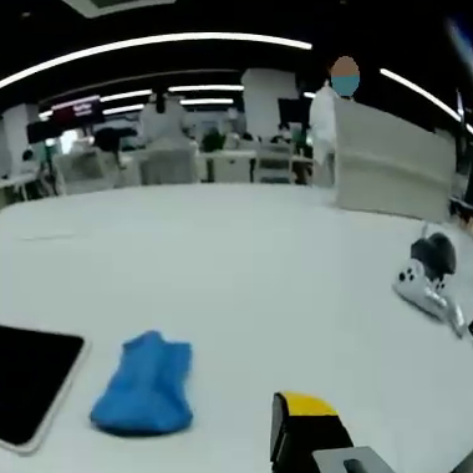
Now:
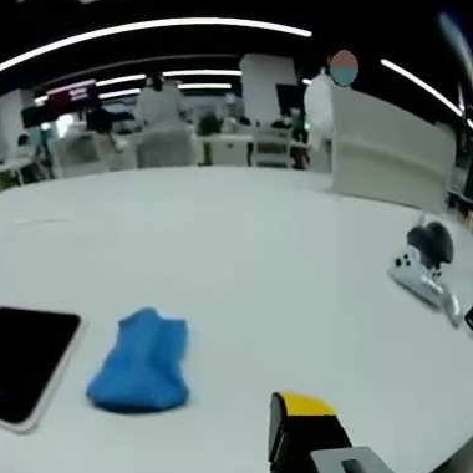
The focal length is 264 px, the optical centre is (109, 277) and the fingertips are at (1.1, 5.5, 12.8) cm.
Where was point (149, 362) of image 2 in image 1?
[153, 385]
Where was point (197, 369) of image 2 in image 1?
[201, 390]
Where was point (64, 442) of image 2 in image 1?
[66, 464]
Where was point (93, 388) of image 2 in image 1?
[97, 412]
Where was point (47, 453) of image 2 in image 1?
out of view
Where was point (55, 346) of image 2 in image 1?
[58, 368]
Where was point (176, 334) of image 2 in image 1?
[180, 357]
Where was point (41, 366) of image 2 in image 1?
[44, 387]
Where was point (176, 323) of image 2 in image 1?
[180, 346]
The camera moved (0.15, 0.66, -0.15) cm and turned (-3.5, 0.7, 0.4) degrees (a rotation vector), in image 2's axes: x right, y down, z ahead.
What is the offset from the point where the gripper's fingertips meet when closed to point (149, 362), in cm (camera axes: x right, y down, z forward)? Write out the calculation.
Same point in image 1: (153, 385)
Lens distortion: small
With the camera's turn undone = (153, 385) rotated by (3.5, -0.7, -0.4) degrees = (149, 366)
Disparity in y = 366 - 362 = 4 px, too small to triangulate
Estimated depth ≈ 22.0 cm
Right of the camera ≈ 3.5 cm
Down from the camera ≈ 7.5 cm
From the fingertips = (right, down, depth) - fingertips = (3.5, 7.5, 22.0) - (1.1, 5.5, 12.8) = (2.4, 2.0, 9.2) cm
Between the fingers? no
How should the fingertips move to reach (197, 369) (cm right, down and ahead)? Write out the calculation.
Same point in image 1: (201, 390)
Lens distortion: too large to triangulate
Estimated depth ≈ 23.5 cm
Right of the camera ≈ 8.5 cm
Down from the camera ≈ 8.9 cm
From the fingertips = (right, down, depth) - fingertips = (8.5, 8.9, 23.5) - (1.1, 5.5, 12.8) = (7.4, 3.4, 10.7) cm
Between the fingers? no
